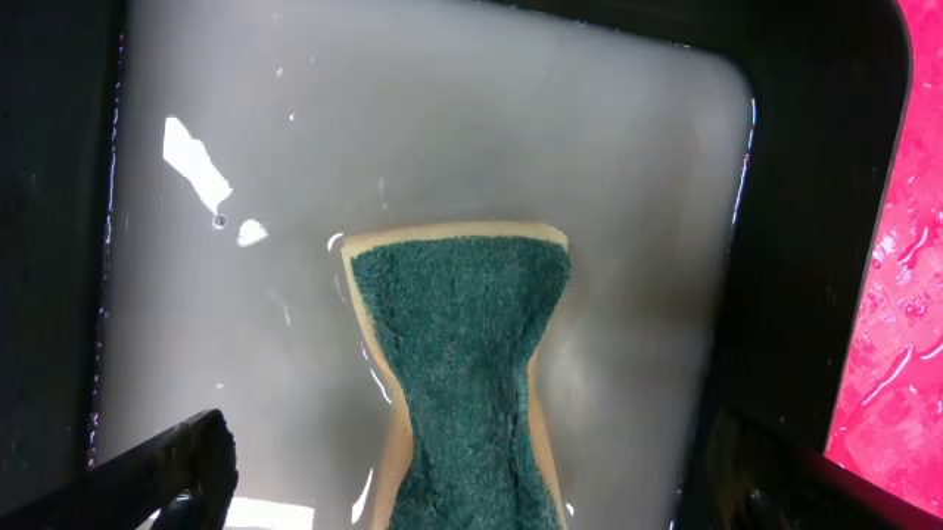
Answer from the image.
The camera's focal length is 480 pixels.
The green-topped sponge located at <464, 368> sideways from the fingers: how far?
Left by 1 mm.
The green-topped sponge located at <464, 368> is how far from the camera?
113 mm.
